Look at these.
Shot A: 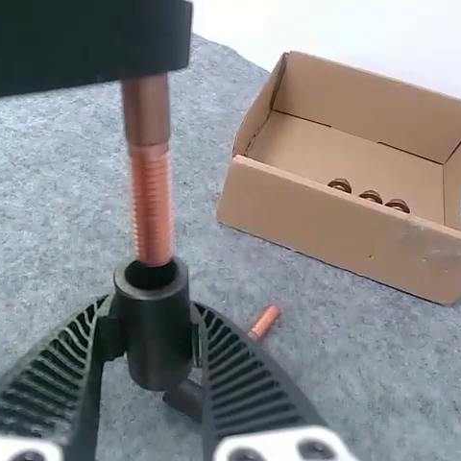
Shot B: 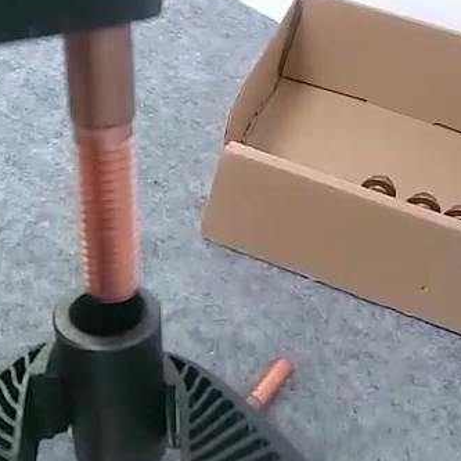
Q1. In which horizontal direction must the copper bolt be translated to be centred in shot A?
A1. Right

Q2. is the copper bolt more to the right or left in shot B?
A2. Left

